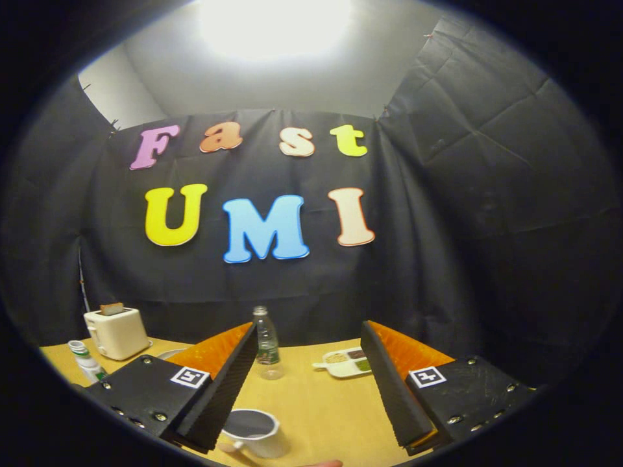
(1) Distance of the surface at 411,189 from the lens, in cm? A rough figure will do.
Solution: 91
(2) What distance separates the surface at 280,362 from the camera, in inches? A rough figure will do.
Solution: 17
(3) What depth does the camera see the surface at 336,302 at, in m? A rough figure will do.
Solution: 0.82
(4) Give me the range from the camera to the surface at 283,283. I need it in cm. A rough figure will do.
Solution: 81
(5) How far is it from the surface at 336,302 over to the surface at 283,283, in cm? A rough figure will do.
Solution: 23
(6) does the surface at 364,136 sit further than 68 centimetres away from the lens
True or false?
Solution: true
